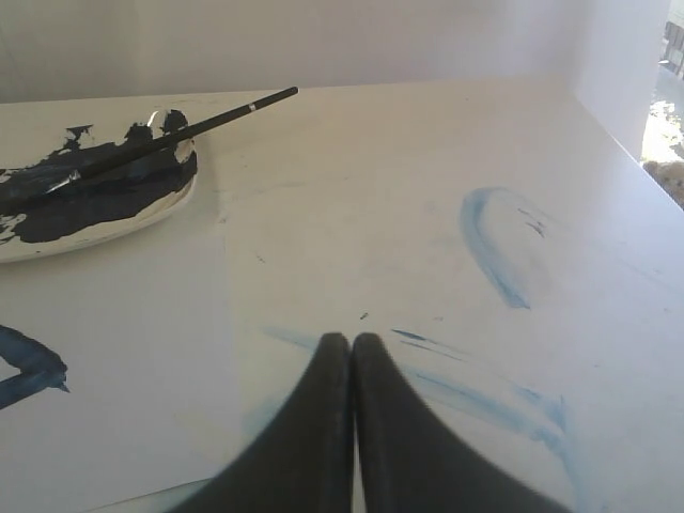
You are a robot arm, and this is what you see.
How much extra distance from the camera does the spot at pixel 186,87 have compared with the spot at pixel 231,159 in mm?
225 mm
Estimate, in the real 3D scene, the distance from the spot at pixel 344,461 to the spot at pixel 186,87. Measure in mm.
772 mm
Using depth, how far is the spot at pixel 231,159 from the spot at pixel 73,346 in mm?
263 mm
How far off is the spot at pixel 658,451 from the spot at pixel 576,32 in mm?
616 mm
Is the spot at pixel 344,461 less than 170 mm away from where the picture was taken?
yes
Determine whether the spot at pixel 73,346 or the spot at pixel 31,100 is closer to the camera.
the spot at pixel 73,346
